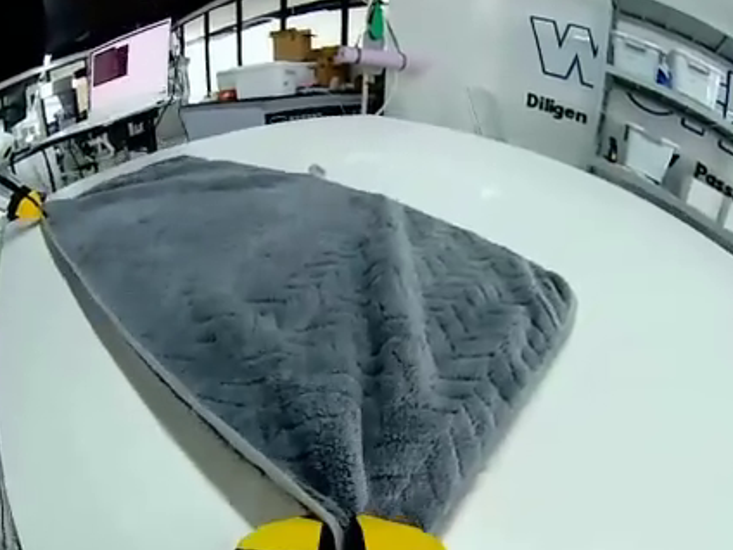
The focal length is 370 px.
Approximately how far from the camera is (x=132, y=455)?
0.438 ft

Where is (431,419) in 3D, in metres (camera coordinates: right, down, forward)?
(0.029, 0.062, 0.148)

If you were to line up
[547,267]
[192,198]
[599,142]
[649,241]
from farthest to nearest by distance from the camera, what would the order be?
1. [599,142]
2. [649,241]
3. [192,198]
4. [547,267]

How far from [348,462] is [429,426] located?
0.133 feet

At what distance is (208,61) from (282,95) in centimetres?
426.5

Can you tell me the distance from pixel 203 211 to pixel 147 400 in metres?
0.228

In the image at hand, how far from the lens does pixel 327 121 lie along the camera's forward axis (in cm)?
104.0

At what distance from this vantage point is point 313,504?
100 millimetres

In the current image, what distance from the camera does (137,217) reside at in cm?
33.8

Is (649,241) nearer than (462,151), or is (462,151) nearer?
(649,241)

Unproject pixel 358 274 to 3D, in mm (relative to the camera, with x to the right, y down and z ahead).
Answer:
(-5, -1, 249)

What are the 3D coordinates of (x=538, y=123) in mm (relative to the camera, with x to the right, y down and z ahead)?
(1253, -1155, 2315)

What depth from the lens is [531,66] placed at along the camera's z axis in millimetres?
2151

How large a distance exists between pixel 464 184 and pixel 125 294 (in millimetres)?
463

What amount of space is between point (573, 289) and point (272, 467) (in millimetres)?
287

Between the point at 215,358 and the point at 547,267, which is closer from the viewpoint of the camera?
the point at 215,358

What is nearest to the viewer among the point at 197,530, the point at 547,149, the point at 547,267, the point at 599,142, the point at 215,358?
the point at 197,530

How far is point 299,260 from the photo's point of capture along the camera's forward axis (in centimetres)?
26.4

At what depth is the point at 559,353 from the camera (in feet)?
0.704

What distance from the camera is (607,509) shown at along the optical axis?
0.401ft

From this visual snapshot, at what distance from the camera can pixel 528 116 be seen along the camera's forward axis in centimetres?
234.3

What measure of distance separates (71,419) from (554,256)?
0.422 metres

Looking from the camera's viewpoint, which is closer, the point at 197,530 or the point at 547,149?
the point at 197,530
